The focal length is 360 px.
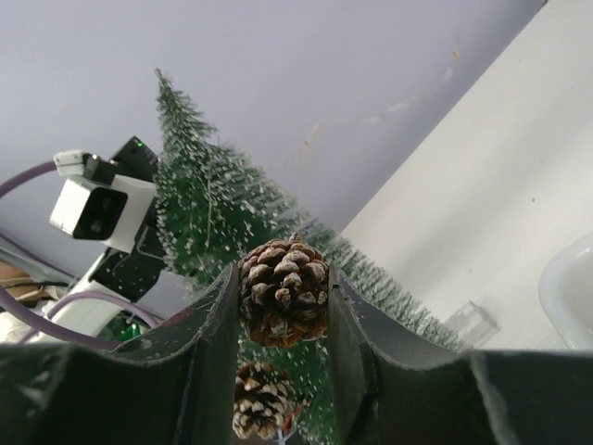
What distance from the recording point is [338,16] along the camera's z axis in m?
0.63

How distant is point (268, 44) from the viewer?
630mm

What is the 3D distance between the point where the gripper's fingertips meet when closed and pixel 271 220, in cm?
4.6

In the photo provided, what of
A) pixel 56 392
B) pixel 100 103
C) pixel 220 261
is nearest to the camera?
pixel 56 392

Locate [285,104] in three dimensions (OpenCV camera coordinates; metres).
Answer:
(-0.020, -0.227, 0.679)

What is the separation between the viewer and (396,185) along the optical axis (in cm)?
67.3

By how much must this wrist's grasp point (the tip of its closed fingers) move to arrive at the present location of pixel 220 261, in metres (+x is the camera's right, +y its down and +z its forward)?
(-0.037, -0.001, 0.047)

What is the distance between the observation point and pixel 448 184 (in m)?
0.56

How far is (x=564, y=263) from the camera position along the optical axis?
0.26m

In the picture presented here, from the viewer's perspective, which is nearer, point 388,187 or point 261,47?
point 261,47

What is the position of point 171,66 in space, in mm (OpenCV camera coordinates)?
(-213, -272, 615)

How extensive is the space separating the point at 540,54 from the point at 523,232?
32.4 centimetres

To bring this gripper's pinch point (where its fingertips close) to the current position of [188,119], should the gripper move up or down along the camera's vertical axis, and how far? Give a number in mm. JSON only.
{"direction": "up", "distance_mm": 80}

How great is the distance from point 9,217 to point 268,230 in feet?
2.34

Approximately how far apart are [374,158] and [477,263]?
36.7cm

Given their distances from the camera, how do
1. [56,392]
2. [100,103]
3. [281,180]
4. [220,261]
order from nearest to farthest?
1. [56,392]
2. [220,261]
3. [100,103]
4. [281,180]

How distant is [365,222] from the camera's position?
689mm

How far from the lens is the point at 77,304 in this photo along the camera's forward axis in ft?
1.34

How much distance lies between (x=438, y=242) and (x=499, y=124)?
0.681 feet

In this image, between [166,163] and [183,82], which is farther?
[183,82]

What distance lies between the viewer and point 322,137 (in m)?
0.72

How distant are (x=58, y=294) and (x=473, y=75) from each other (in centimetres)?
93.9

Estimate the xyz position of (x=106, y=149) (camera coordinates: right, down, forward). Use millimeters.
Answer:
(-341, -136, 646)

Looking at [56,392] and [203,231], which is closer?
[56,392]

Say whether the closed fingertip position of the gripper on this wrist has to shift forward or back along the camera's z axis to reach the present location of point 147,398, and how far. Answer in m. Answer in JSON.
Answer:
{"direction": "back", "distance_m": 0.118}

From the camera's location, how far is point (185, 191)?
0.667 feet

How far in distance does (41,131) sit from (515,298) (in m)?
0.75
